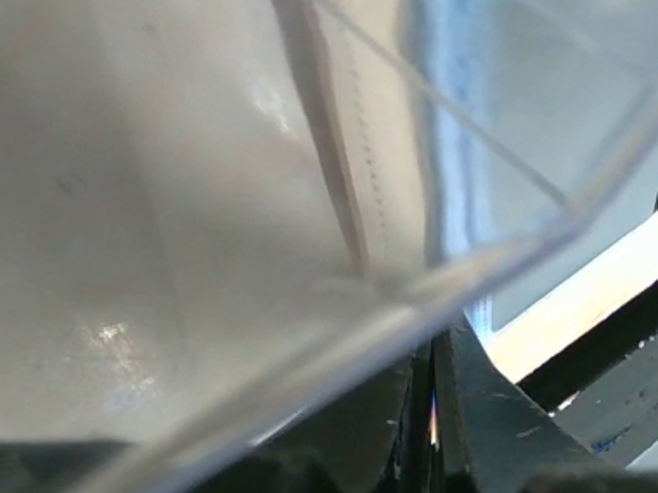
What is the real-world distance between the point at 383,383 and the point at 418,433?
16mm

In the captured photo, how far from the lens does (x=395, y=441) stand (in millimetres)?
80

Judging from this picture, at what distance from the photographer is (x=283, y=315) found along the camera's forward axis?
129mm

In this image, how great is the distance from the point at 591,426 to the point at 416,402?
214mm

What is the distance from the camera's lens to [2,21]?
2.99 inches

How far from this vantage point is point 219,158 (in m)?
0.100

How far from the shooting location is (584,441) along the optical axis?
0.940 feet

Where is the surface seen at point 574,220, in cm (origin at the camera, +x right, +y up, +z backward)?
(5.6, 0.6, -16.4)

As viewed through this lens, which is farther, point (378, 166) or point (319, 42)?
point (378, 166)

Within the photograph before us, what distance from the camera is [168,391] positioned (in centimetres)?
12.5

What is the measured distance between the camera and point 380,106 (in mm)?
108

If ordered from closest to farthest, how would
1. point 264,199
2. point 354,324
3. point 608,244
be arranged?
point 264,199 < point 354,324 < point 608,244

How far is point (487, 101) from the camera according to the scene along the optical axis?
0.393 ft

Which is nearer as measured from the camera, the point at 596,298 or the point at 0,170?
the point at 0,170

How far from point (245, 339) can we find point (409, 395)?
41 mm

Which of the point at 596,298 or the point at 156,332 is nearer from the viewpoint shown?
the point at 156,332

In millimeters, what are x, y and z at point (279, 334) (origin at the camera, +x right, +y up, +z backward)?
(-8, -15, -132)

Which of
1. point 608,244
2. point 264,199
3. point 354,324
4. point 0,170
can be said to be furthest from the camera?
point 608,244

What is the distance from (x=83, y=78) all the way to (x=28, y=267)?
2.6cm

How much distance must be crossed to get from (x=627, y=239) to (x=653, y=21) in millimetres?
75

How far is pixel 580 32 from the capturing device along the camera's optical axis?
0.121 meters

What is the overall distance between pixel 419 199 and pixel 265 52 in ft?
0.144

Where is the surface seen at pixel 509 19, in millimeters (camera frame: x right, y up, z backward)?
(28, 35, -110)
